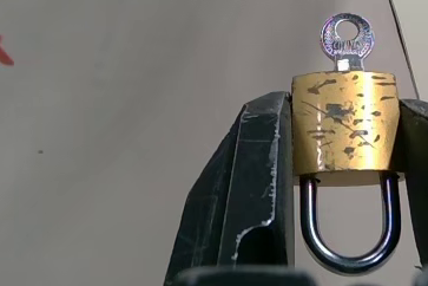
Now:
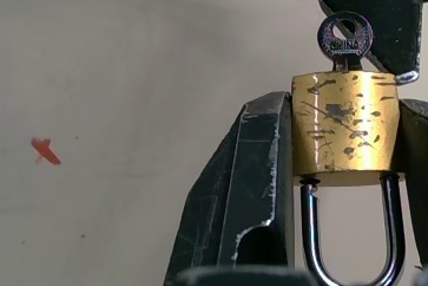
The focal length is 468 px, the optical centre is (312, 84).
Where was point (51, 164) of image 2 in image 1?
[1, 65]
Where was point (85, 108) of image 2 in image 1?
[46, 5]
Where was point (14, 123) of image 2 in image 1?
out of view
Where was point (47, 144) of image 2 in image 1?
out of view
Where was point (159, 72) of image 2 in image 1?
out of view
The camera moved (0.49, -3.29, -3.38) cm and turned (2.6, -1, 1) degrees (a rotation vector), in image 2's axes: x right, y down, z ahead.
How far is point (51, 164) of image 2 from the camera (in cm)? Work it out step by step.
In image 1: (1, 65)
Lens distortion: too large to triangulate
Depth by eye ≈ 20.5 cm
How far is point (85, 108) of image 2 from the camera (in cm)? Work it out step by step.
In image 1: (46, 5)
Lens distortion: small
Without the rotation = (46, 5) rotated by (-2.6, 1, -1) degrees = (57, 32)
Disparity in y = 32 - 108 = -76 px
Pixels from centre = 32 - 84 = -52 px
Depth = (focal length · move down - pixels from centre · move ahead) / disparity = (468 · (-3.29) - (-52) · (-3.38)) / (-76) = (-1539.72 - 175.76) / (-76) = -1715.48 / (-76) = 22.6 cm
